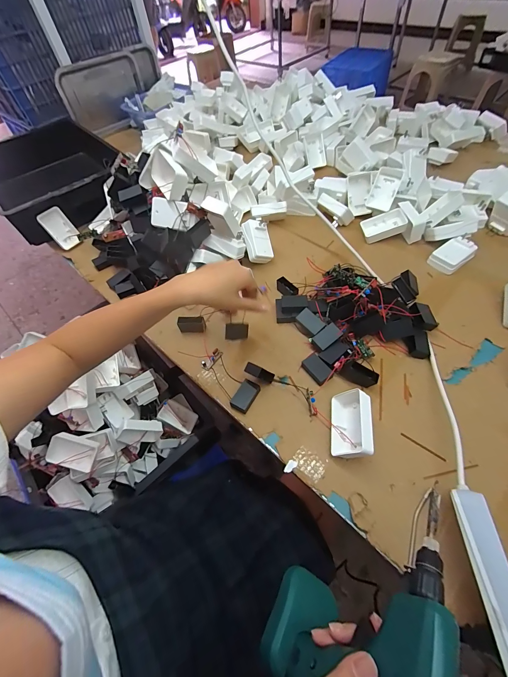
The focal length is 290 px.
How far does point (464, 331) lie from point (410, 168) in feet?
1.552

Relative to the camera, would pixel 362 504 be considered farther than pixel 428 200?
No

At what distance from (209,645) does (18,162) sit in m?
1.378

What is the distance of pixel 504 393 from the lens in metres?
0.448

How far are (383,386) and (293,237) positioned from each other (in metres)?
0.425

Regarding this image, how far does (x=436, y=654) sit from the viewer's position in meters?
0.187

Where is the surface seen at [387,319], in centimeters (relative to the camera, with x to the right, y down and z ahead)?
(23.7, -3.4, 51.7)

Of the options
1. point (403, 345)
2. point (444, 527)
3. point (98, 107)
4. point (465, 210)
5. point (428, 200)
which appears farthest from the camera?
point (98, 107)

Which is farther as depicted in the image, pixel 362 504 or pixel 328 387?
pixel 328 387

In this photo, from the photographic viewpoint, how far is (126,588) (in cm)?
25.5

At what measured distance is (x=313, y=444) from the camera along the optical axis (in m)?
0.428

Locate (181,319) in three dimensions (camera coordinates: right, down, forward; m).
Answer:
(-0.136, -0.036, 0.549)

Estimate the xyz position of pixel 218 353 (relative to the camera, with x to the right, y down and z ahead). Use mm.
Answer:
(-65, 27, 526)

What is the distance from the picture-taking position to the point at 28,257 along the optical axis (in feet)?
6.355

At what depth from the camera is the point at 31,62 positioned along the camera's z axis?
105.2cm

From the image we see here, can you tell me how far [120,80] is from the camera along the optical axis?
107.8 cm

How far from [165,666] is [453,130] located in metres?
1.274

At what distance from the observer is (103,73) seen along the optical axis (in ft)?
3.360

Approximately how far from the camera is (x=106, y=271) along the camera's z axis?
2.246 feet

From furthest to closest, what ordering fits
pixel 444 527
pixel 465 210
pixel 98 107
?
1. pixel 98 107
2. pixel 465 210
3. pixel 444 527

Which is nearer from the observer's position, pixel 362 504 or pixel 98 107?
pixel 362 504

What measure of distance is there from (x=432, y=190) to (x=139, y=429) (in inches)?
36.04

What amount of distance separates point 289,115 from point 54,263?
1.724 meters
